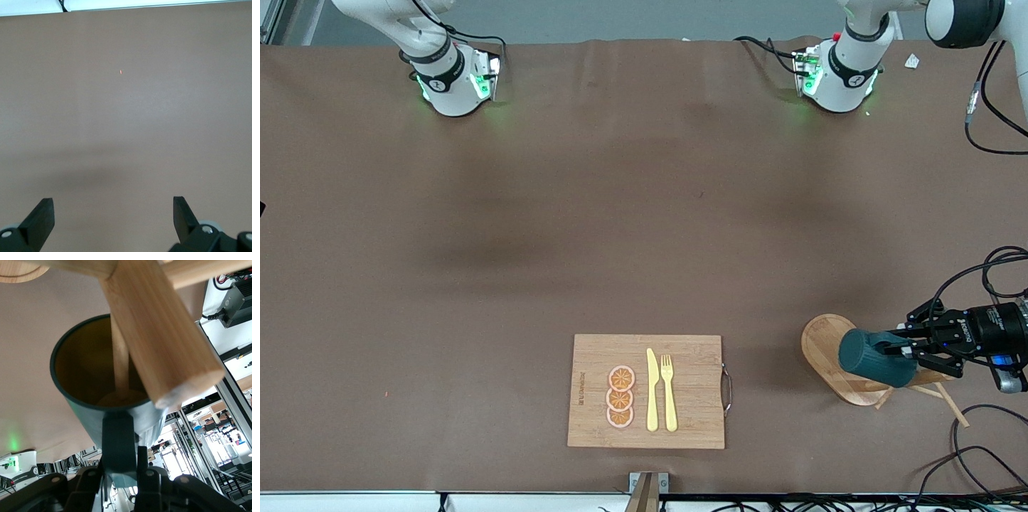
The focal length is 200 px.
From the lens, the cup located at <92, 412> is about eleven centimetres away.
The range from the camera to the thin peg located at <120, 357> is eleven centimetres.
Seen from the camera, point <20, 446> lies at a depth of one hundred four centimetres.
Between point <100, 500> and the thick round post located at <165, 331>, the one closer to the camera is the thick round post located at <165, 331>.
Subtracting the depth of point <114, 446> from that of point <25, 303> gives twenty-four centimetres.
